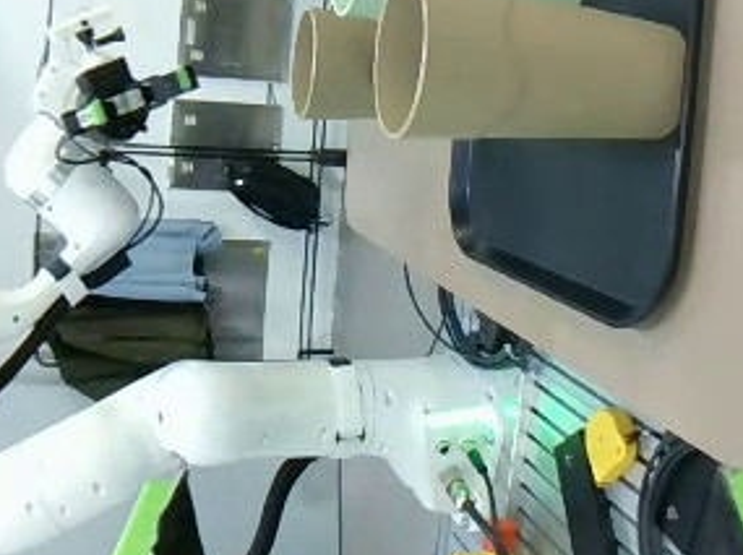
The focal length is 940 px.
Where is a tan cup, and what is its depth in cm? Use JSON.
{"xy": [473, 63], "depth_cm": 44.0}
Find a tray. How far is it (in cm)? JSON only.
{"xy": [577, 220], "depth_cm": 61.3}
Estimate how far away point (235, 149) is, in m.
4.13
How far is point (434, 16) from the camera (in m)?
0.43
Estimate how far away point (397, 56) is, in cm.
50.6
